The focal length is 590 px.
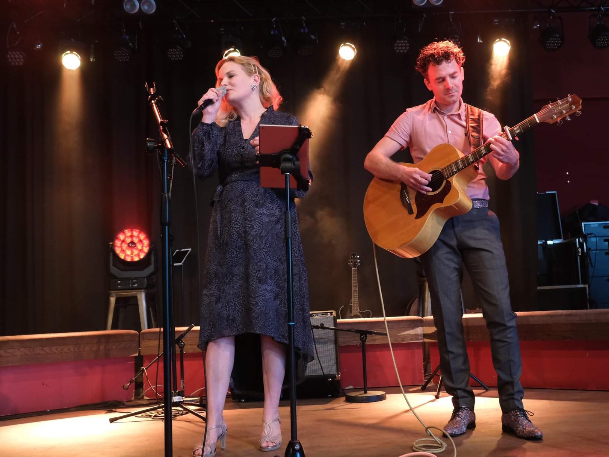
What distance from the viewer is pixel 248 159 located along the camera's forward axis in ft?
8.45

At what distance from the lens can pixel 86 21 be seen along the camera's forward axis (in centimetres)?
605

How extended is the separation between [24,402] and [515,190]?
4887mm

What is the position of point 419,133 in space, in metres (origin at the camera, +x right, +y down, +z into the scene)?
(0.57, -0.47, 2.95)

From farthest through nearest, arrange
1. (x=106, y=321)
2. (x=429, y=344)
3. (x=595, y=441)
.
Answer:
(x=106, y=321) > (x=429, y=344) > (x=595, y=441)

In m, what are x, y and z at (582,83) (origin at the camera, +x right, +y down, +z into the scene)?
(3.43, -1.78, 7.34)

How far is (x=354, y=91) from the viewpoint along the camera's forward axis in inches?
257

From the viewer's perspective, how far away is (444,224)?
2.80m

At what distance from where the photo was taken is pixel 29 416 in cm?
385

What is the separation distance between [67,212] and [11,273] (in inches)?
32.2

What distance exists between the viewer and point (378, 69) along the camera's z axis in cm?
659

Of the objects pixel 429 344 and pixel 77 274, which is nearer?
pixel 429 344

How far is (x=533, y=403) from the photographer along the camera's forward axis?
340 centimetres

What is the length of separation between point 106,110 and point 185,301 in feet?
7.25

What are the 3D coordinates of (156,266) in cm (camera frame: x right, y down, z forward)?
(-139, 36, 558)

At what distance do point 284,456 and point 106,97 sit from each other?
16.9ft

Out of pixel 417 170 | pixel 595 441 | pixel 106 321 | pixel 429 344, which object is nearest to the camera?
pixel 595 441

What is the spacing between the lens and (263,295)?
8.05 ft

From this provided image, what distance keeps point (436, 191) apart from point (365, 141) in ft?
12.6

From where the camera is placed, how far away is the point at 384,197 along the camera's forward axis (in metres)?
3.05

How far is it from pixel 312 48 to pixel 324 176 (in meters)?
1.34

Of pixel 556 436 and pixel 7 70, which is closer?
pixel 556 436
